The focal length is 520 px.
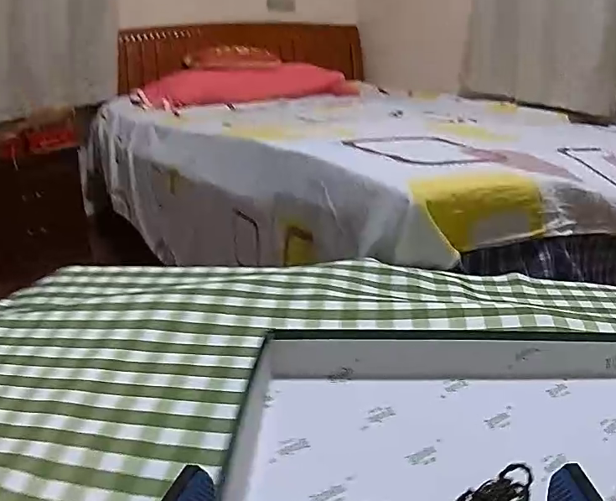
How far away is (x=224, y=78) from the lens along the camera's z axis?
209.1 cm

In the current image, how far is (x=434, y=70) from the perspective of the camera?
244.8 cm

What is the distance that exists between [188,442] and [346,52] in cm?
287.4

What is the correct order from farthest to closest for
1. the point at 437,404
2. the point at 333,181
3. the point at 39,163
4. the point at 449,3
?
the point at 449,3 → the point at 39,163 → the point at 333,181 → the point at 437,404

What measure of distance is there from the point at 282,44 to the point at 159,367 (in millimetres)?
2582

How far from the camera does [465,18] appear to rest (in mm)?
2213

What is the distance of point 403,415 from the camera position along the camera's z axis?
0.982 feet

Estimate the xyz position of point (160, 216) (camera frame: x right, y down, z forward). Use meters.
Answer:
(-0.409, -0.101, 1.398)

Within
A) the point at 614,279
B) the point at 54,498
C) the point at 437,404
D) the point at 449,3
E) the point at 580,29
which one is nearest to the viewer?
the point at 54,498

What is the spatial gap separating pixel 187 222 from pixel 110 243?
1135 mm

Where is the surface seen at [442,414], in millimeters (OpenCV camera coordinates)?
(81, 100, 297)

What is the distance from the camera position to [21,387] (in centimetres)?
34.4

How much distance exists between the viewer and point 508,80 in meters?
1.96

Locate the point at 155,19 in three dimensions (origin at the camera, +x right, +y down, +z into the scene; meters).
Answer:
(-0.774, -1.154, 2.310)

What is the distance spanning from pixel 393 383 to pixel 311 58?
8.805 ft

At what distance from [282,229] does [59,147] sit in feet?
5.06

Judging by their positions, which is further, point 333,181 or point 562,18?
point 562,18

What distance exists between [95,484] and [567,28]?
6.597ft

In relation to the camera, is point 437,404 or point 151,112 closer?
point 437,404

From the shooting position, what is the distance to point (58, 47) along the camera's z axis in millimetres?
2017

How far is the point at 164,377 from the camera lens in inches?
13.87

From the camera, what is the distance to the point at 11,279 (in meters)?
1.88

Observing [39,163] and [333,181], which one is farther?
[39,163]
